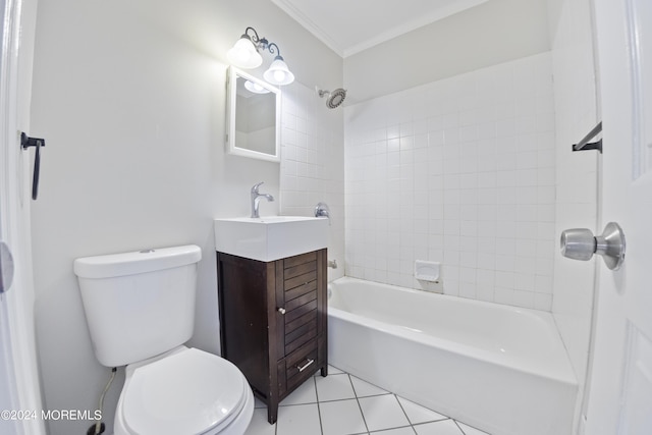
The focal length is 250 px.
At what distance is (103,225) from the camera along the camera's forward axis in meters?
1.01

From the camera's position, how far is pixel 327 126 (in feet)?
7.02

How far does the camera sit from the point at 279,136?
1694 mm

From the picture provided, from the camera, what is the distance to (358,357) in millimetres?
1517

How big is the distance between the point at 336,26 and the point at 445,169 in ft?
4.62

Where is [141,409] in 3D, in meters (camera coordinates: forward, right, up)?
(0.73, -0.53, -0.55)

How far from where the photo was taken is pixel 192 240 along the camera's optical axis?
4.22ft

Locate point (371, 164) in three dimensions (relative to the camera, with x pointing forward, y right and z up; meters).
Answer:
(2.21, 0.40, 0.46)

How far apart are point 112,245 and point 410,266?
6.14ft

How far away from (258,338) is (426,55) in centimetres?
226

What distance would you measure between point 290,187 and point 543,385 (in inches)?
65.0

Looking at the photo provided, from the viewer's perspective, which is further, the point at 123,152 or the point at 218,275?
the point at 218,275

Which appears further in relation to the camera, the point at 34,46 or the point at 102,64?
the point at 102,64

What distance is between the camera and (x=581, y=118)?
3.46 feet

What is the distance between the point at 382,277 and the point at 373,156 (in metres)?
1.06

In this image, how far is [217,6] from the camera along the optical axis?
1.38 meters

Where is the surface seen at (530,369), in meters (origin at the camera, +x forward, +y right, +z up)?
(1.05, 0.85, -0.63)

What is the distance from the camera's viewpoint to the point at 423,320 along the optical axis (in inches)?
75.5

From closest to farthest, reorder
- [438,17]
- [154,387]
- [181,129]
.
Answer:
[154,387] < [181,129] < [438,17]

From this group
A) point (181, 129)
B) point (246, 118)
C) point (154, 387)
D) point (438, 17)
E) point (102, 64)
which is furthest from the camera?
point (438, 17)

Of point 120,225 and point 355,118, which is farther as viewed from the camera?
point 355,118

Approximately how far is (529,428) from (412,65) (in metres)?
2.30

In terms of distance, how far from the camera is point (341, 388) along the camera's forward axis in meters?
1.44
